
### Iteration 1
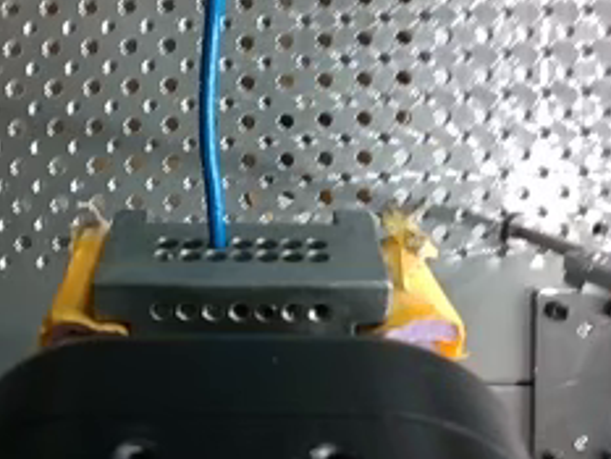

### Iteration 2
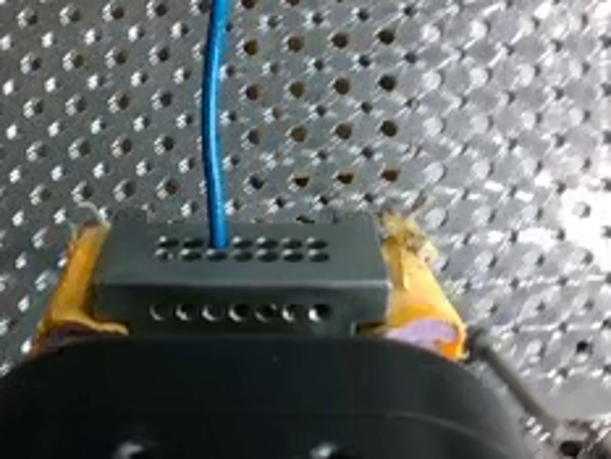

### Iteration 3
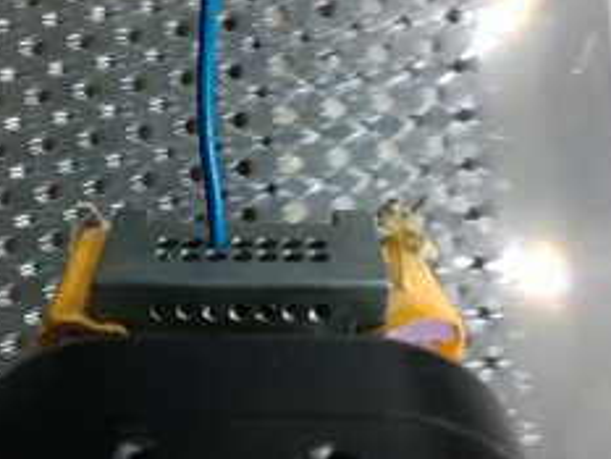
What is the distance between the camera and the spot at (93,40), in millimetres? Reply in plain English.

319 millimeters or so.

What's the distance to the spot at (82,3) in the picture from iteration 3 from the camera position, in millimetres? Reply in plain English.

About 317 millimeters from the camera.

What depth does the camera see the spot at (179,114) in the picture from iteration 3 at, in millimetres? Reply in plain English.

Its depth is about 320 millimeters.

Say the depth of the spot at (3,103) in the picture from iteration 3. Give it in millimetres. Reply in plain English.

It's about 316 millimeters away.

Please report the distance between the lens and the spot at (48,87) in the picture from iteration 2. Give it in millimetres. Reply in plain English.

Maybe 356 millimeters.

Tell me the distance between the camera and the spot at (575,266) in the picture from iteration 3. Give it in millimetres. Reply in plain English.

331 millimeters or so.

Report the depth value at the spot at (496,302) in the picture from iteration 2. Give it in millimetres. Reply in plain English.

Roughly 361 millimeters from the viewpoint.

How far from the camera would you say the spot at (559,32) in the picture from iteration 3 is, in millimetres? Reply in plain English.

Looks like 328 millimeters.

